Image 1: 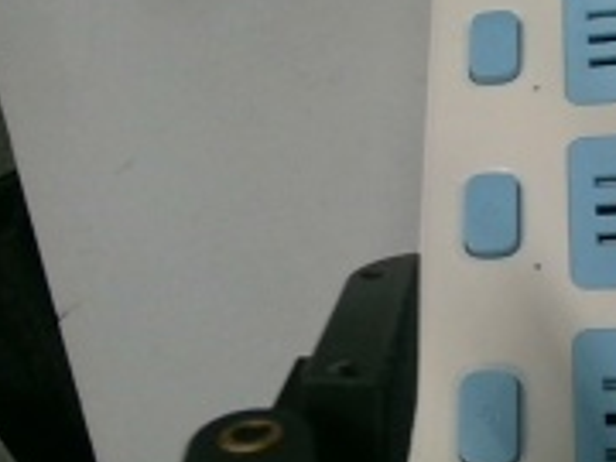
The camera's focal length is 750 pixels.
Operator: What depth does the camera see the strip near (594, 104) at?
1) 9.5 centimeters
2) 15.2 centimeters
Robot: 2)
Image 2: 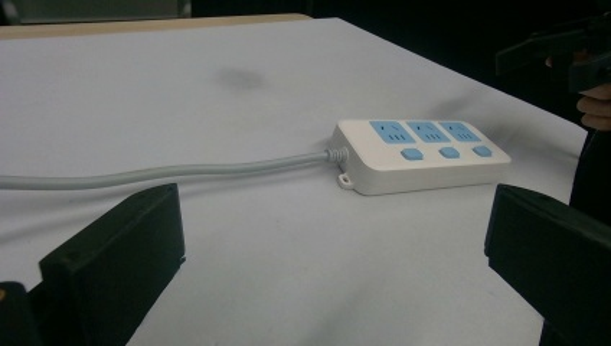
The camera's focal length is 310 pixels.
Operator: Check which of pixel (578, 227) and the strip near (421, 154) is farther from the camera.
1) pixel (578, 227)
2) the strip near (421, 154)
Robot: 2)
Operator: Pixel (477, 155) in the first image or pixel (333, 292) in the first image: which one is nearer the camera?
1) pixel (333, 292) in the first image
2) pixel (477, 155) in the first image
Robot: 2)
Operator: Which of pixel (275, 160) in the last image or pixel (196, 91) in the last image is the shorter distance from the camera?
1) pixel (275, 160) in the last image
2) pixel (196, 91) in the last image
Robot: 1)
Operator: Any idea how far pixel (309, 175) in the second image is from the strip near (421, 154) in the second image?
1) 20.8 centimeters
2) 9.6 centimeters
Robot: 2)
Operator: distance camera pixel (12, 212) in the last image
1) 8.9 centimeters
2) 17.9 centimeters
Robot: 2)
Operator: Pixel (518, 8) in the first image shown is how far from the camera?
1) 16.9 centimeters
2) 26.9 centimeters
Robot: 1)
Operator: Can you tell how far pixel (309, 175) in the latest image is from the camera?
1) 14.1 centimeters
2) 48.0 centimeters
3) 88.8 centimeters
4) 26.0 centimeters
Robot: 4)
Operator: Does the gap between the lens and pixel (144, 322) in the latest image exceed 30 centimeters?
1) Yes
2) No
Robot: 2)
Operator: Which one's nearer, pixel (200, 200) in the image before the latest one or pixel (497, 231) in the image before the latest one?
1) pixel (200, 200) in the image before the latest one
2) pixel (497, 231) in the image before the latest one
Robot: 2)
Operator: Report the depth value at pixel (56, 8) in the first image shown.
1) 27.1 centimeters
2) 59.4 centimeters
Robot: 1)
